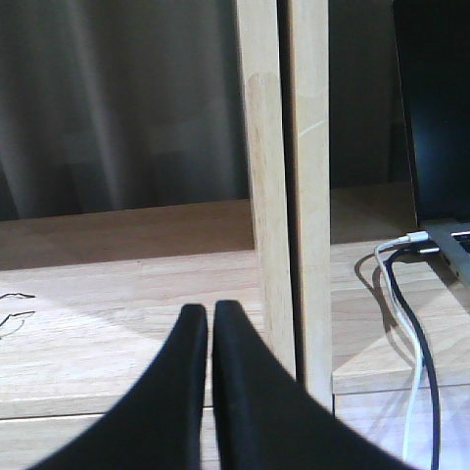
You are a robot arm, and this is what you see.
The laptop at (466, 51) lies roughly 17.7 inches from the fingertips.
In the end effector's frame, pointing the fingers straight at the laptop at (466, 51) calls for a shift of 9.6 inches right and 1.8 inches up.
